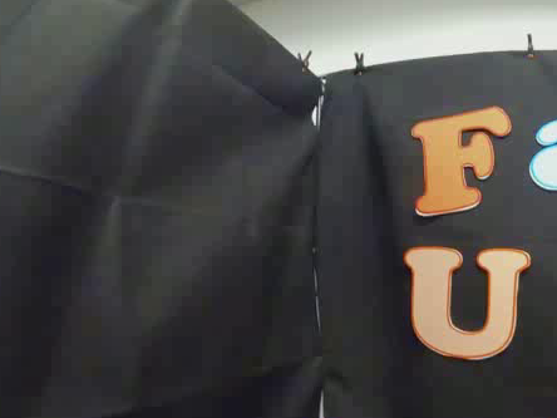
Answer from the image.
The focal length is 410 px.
### Work out how far point column 340, row 362 is from the camera's viewpoint. (in centimetres) Return JSON.
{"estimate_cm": 103.9}

### What is the depth value of point column 340, row 417 in centimetres? Return JSON.
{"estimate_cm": 99.9}

### closer to camera: point column 157, row 347 or point column 269, row 181? Return JSON.
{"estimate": "point column 157, row 347"}

### the camera and point column 463, row 82 more than 70 cm apart? Return JSON.
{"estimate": true}

### Depth comparison between point column 519, row 198 and point column 175, row 414: which is farther? Return JSON.
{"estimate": "point column 519, row 198"}

### Please compute the straight-line distance between point column 340, row 362 and point column 157, row 347. (in centimetres) Return JSON.
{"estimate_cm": 55.2}

### What is the true 3D distance from point column 519, row 198 to point column 463, row 82 in centimetres? Return JSON.
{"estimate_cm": 45.7}

